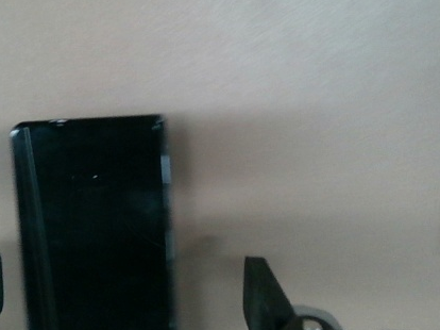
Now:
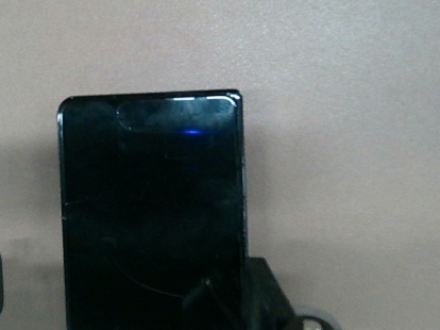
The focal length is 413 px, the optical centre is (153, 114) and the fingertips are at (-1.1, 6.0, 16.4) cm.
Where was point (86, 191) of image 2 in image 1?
[36, 202]
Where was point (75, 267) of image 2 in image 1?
[30, 265]
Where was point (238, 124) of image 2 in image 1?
[161, 144]
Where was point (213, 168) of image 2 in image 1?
[139, 183]
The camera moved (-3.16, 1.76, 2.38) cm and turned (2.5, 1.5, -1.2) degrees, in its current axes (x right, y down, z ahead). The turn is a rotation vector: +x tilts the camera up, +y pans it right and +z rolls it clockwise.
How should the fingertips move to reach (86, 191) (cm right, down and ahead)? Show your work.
Match in image 1: (36, 202)
Lens distortion: small
Without the rotation = (36, 202) rotated by (-2.5, -1.5, 1.2) degrees = (21, 219)
Disparity in x = 21 - 86 = -65 px
Pixels from centre = 21 - 153 = -132 px
Depth = (focal length * move right - pixels from centre * move ahead) / disparity = (413 * (-3.16) - (-132) * 2.38) / (-65) = (-1305.08 - (-314.16)) / (-65) = -990.92 / (-65) = 15.2 cm
Right of the camera = (x - centre x) * depth / focal length = (86 - 153) * 15.2 / 413 = -2.5 cm
Down from the camera = (y - centre y) * depth / focal length = (191 - 114) * 15.2 / 413 = 2.8 cm
Offset = (right, down, depth) - fingertips = (-2.5, 2.8, 15.2) - (-1.1, 6.0, 16.4) = (-1.4, -3.2, -1.2) cm
If I closed now, would that point be between the fingertips? no
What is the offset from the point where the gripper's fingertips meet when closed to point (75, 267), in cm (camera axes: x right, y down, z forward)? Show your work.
Match in image 1: (30, 265)
Lens distortion: small
Without the rotation = (30, 265) rotated by (-2.5, -1.5, 1.2) degrees = (12, 284)
Disparity in x = 12 - 75 = -63 px
Pixels from centre = 12 - 153 = -141 px
Depth = (focal length * move right - pixels from centre * move ahead) / disparity = (413 * (-3.16) - (-141) * 2.38) / (-63) = (-1305.08 - (-335.58)) / (-63) = -969.5 / (-63) = 15.4 cm
Right of the camera = (x - centre x) * depth / focal length = (75 - 153) * 15.4 / 413 = -2.9 cm
Down from the camera = (y - centre y) * depth / focal length = (267 - 114) * 15.4 / 413 = 5.7 cm
Offset = (right, down, depth) - fingertips = (-2.9, 5.7, 15.4) - (-1.1, 6.0, 16.4) = (-1.8, -0.3, -1.0) cm
If I closed now, would that point be between the fingertips? yes
